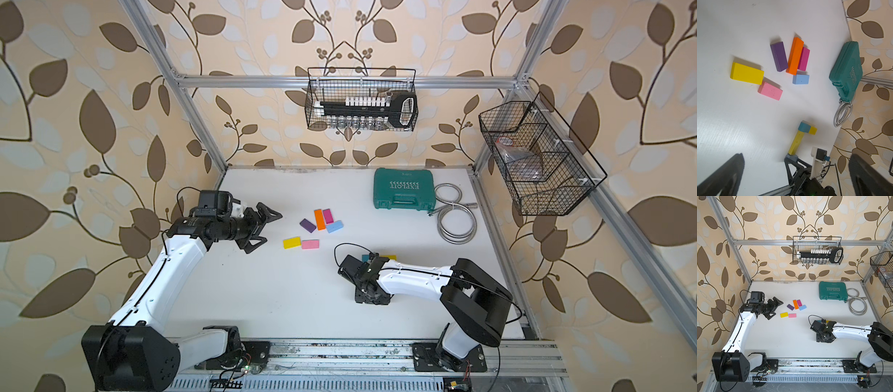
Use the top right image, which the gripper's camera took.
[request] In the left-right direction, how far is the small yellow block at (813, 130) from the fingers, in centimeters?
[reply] Best guess: 7.2cm right.
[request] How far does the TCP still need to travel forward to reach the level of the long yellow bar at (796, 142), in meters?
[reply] Roughly 0.230m ahead of the tips.
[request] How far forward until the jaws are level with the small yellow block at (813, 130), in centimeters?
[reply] I'd say 29.8cm.
